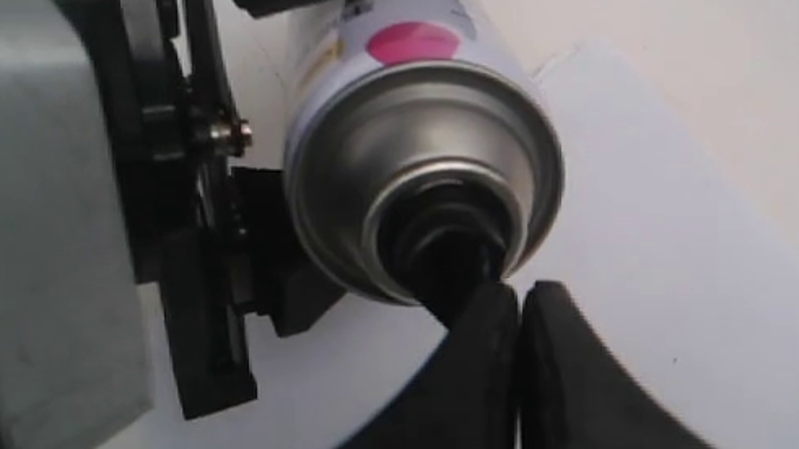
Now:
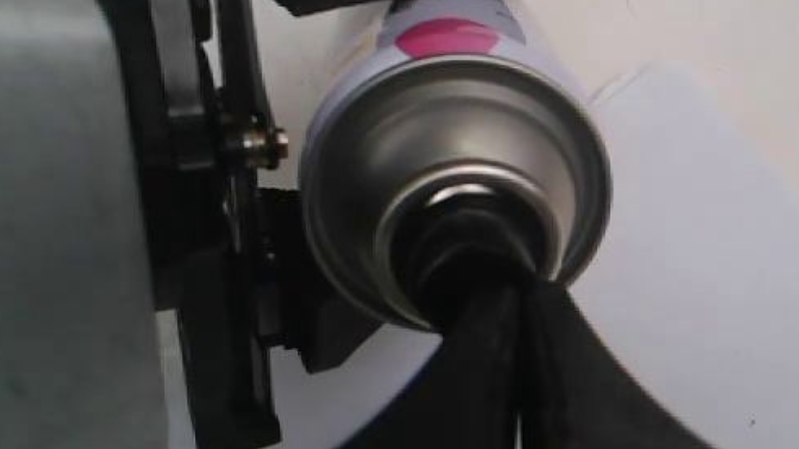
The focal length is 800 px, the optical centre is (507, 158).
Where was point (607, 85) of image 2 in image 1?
[546, 63]
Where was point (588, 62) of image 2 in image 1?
[527, 42]
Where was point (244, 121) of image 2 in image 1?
[211, 113]
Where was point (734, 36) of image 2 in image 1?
[659, 15]
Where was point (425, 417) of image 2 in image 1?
on the gripper
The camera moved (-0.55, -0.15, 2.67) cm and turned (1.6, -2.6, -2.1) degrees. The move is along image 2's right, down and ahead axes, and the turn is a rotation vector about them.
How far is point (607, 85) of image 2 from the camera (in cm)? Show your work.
In image 1: (546, 63)
Lens distortion: small
Without the rotation = (546, 63) rotated by (-1.6, 2.6, 2.1) degrees = (585, 87)
Disparity in x = 585 − 607 = -22 px
Pixels from centre = 585 − 507 = 78 px
Depth = (focal length × move right − pixels from centre × move ahead) ÷ disparity = (800 × (-0.55) − 78 × 2.67) ÷ (-22) = (-440 − 208.26) ÷ (-22) = -648.26 ÷ (-22) = 29.5 cm
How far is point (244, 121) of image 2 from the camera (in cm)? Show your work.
In image 1: (211, 113)
Lens distortion: small
Without the rotation = (211, 113) rotated by (-1.6, 2.6, 2.1) degrees = (253, 126)
Disparity in x = 253 − 244 = 9 px, too small to triangulate
Estimated depth ≈ 16.0 cm
